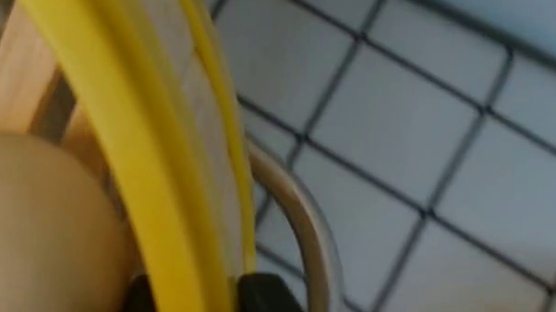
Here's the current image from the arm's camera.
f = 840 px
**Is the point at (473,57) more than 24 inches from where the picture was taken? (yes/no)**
No

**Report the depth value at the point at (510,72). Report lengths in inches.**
11.4

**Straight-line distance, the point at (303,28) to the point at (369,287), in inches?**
3.5

